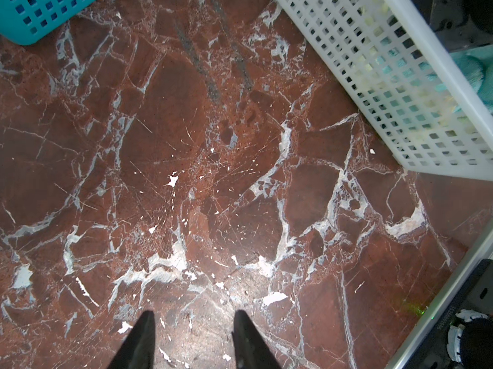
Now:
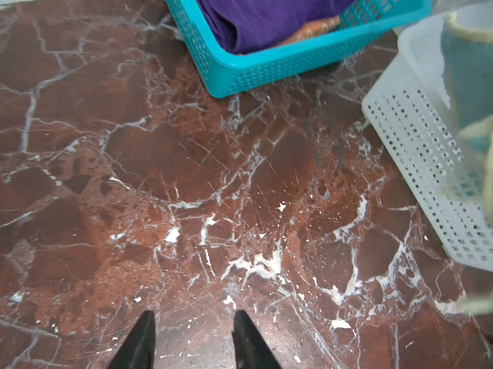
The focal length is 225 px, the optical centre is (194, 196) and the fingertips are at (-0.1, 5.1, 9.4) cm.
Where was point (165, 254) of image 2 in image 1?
[20, 305]
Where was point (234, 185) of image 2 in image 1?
[95, 175]
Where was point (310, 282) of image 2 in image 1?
[229, 264]
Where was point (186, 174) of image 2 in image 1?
[17, 185]
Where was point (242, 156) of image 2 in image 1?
[98, 126]
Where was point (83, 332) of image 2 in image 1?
out of view
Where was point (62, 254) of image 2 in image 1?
out of view
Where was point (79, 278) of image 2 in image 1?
out of view
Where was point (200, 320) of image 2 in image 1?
[93, 365]
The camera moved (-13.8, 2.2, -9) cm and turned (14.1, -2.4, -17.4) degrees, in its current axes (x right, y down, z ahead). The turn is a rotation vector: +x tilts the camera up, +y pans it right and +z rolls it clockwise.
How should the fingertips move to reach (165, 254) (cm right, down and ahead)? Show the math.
Same point in image 1: (20, 305)
Lens distortion: small
Without the rotation = (20, 305) rotated by (-14.1, 2.4, 17.4) degrees = (-22, 311)
Parallax in x = -22 − 165 = -187 px
Pixels from centre = -22 − 194 = -216 px
Depth = (focal length × move right − pixels from centre × move ahead) ÷ parallax = (225 × (-13.8) − (-216) × (-9)) ÷ (-187) = (-3105 − 1944) ÷ (-187) = -5049 ÷ (-187) = 27.0 cm
Right of the camera ≈ -3.5 cm
Down from the camera ≈ 6.5 cm
From the fingertips = (right, down, depth) − fingertips = (-3.5, 6.5, 27.0) − (-0.1, 5.1, 9.4) = (-3.4, 1.4, 17.6) cm
Between the fingers? no
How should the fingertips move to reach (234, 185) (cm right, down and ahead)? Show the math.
Same point in image 1: (95, 175)
Lens distortion: small
Without the rotation = (95, 175) rotated by (-14.1, 2.4, 17.4) degrees = (109, 203)
Parallax in x = 109 − 234 = -125 px
Pixels from centre = 109 − 194 = -85 px
Depth = (focal length × move right − pixels from centre × move ahead) ÷ parallax = (225 × (-13.8) − (-85) × (-9)) ÷ (-125) = (-3105 − 765) ÷ (-125) = -3870 ÷ (-125) = 31.0 cm
Right of the camera = (x − centre x) × depth ÷ focal length = (234 − 194) × 31.0 ÷ 225 = 5.5 cm
Down from the camera = (y − centre y) × depth ÷ focal length = (185 − 196) × 31.0 ÷ 225 = -1.5 cm
From the fingertips = (right, down, depth) − fingertips = (5.5, -1.5, 31.0) − (-0.1, 5.1, 9.4) = (5.6, -6.6, 21.6) cm
Between the fingers? no
